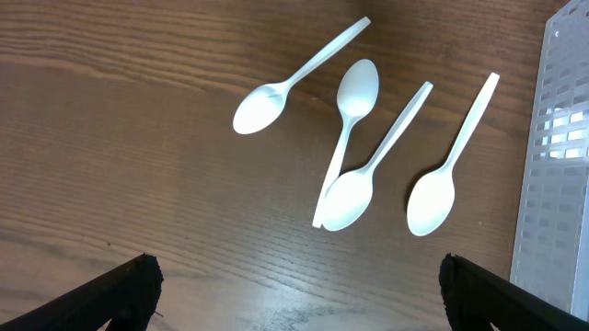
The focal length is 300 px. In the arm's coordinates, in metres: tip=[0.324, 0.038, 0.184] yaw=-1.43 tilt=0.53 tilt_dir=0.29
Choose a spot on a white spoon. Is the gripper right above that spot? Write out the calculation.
White spoon: at (348, 197)
Where the gripper would land: (312, 214)
Offset right in the image ≈ 0.034 m
Offset up in the image ≈ 0.017 m
Image right, in the arm's axes = (cos(yaw), sin(yaw)) = (cos(-1.43), sin(-1.43)) = (0.140, -0.990)
Image up, in the arm's axes = (-sin(yaw), cos(yaw)) = (0.990, 0.140)
Move = offset right · image right + offset up · image up = 0.034 · (0.140, -0.990) + 0.017 · (0.990, 0.140) = (0.022, -0.031) m
Goal = tip + move = (0.324, 0.038) + (0.022, -0.031) = (0.346, 0.007) m
Length of the move = √(0.022² + (-0.031)²) = 0.038 m
Lined up (within 0.02 m)? 0.038 ≥ 0.02, so no
